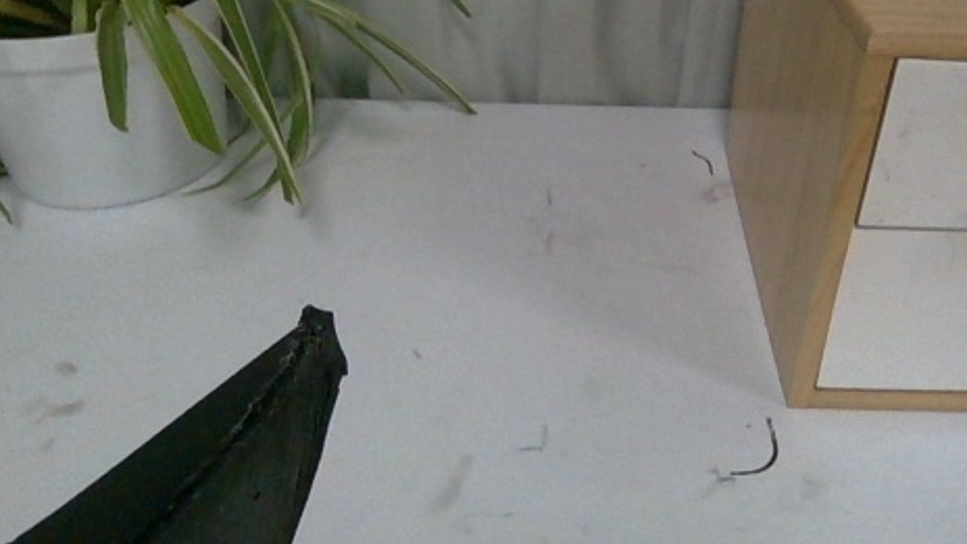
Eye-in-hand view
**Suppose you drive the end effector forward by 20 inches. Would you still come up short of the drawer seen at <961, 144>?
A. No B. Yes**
A. No

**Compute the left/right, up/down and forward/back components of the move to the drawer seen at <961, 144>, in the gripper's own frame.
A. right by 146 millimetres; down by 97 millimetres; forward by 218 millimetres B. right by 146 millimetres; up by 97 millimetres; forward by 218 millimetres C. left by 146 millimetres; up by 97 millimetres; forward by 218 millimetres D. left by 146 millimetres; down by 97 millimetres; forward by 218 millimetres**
A. right by 146 millimetres; down by 97 millimetres; forward by 218 millimetres

